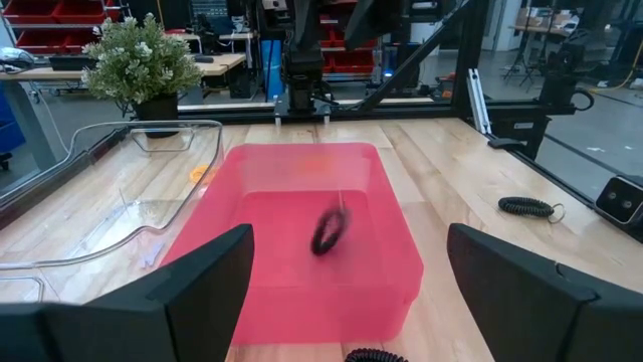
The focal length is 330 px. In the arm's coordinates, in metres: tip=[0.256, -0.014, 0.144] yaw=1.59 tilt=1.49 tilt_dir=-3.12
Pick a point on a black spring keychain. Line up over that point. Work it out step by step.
Black spring keychain: at (327, 230)
Going straight down, the gripper lands: below the picture
Offset right in the picture ≈ -0.009 m
Offset up in the picture ≈ 0.226 m
Picture right, in the arm's axes = (cos(yaw), sin(yaw)) = (cos(1.59), sin(1.59)) = (-0.019, 1.000)
Picture up, in the arm's axes = (-sin(yaw), cos(yaw)) = (-1.000, -0.019)
Move = offset right · picture right + offset up · picture up = -0.009 · (-0.019, 1.000) + 0.226 · (-1.000, -0.019) = (-0.226, -0.013) m
New position = tip + move = (0.256, -0.014) + (-0.226, -0.013) = (0.030, -0.027) m
Distance to move = √((-0.226)² + (-0.013)²) = 0.226 m
Lined up before moving (within 0.02 m)? 0.226 ≥ 0.02, so no
